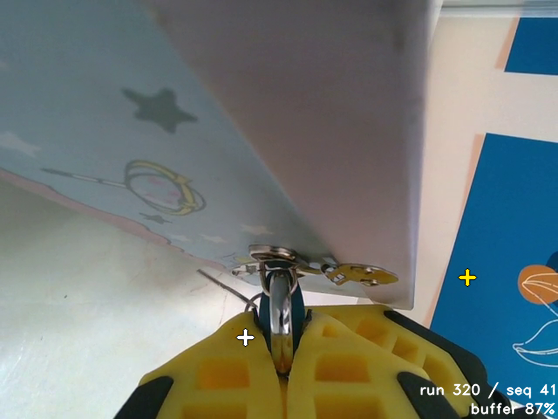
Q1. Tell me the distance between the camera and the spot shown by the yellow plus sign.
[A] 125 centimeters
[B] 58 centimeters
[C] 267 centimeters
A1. B

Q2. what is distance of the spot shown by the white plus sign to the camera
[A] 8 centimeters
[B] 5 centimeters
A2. A

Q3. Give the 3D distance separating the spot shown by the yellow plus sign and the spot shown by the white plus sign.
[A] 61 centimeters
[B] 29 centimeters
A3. A

